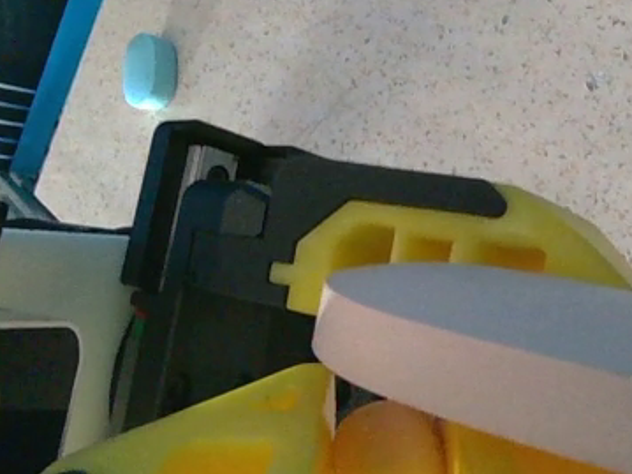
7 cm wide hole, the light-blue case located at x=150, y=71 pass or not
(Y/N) Y.
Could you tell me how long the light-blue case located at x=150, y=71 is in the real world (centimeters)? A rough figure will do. 6 cm.
